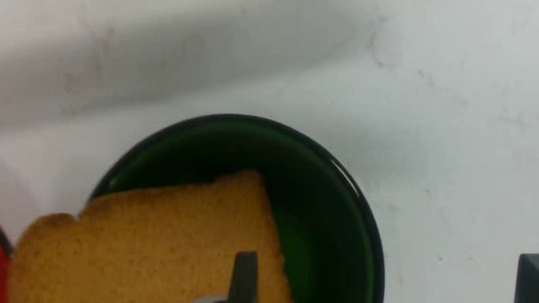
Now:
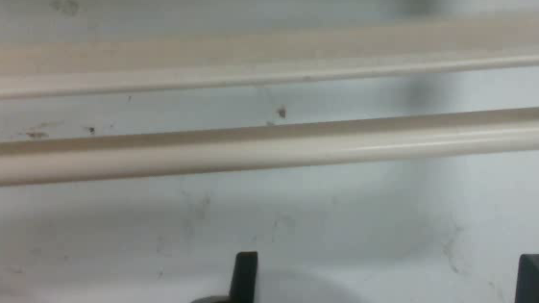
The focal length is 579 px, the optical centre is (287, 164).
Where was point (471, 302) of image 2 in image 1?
[393, 104]
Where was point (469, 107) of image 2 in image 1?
out of view
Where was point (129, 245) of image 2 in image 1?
[34, 93]
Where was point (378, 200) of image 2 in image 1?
[286, 11]
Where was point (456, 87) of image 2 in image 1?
out of view
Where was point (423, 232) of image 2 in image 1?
[337, 38]
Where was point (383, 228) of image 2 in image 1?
[294, 40]
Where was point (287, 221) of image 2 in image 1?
[191, 48]
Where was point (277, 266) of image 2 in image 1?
[184, 95]
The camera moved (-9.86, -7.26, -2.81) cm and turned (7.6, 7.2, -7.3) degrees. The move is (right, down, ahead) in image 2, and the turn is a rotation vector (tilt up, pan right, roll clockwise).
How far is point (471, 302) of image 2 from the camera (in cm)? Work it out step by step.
Match in image 1: (393, 104)
Lens distortion: small
Without the rotation = (393, 104) rotated by (-7.6, -7.2, 7.3) degrees = (321, 190)
Shift in x = 321 − 471 = -150 px
Pixels from centre = 321 − 287 = 34 px
Depth = (focal length × move right − pixels from centre × move ahead) ÷ shift = (579 × (-9.86) − 34 × (-2.81)) ÷ (-150) = (-5708.94 − (-95.54)) ÷ (-150) = -5613.4 ÷ (-150) = 37.4 cm
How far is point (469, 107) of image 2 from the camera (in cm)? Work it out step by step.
Match in image 1: out of view, so can't triangulate
Depth by eye ≈ 41.5 cm
